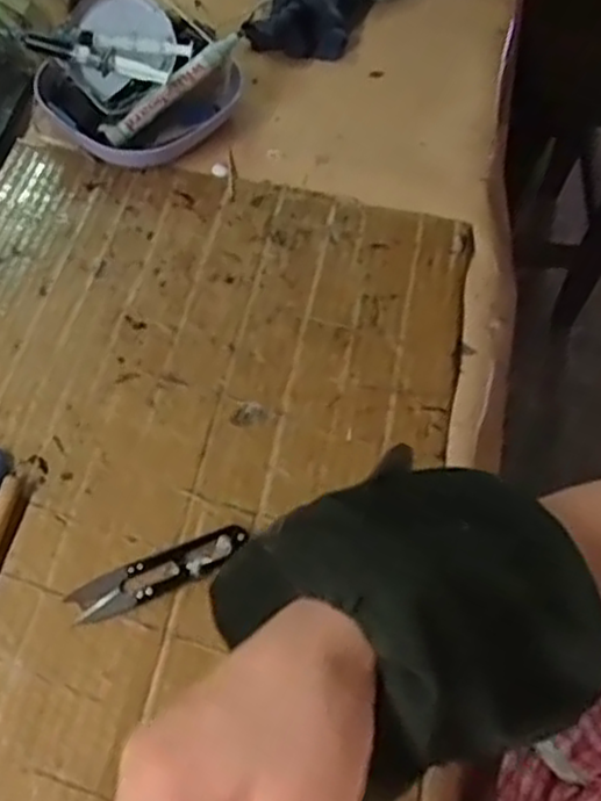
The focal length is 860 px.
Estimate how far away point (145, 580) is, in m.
0.459
